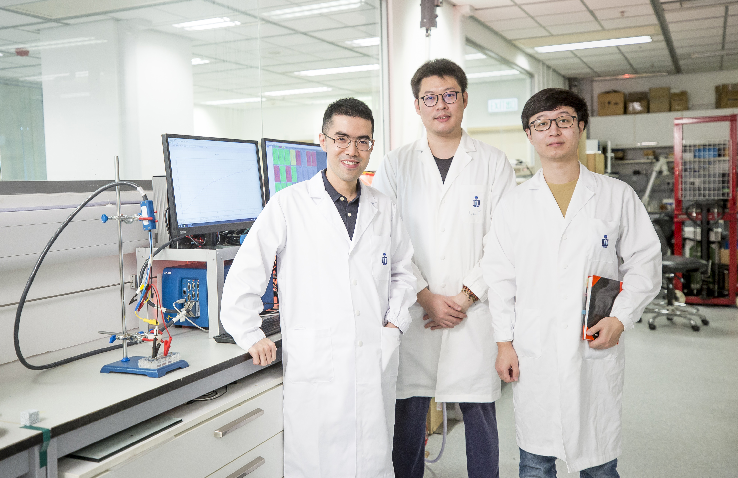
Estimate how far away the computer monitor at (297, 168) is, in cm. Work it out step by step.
Edges: (262, 166), (326, 166)
Physical size ≈ 25.1 cm
Size in the image = 326 - 262 = 64 px
Focal length ≈ 550 px
Depth = focal length × physical size / size in the image = 550 × 25.1 / 64 = 215.7 cm
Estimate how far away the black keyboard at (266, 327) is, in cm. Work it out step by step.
Edges: (215, 341), (279, 319)
Physical size ≈ 20.2 cm
Size in the image = √((279 - 215)² + (341 - 319)²) = 68 px
Depth = focal length × physical size / size in the image = 550 × 20.2 / 68 = 163.4 cm
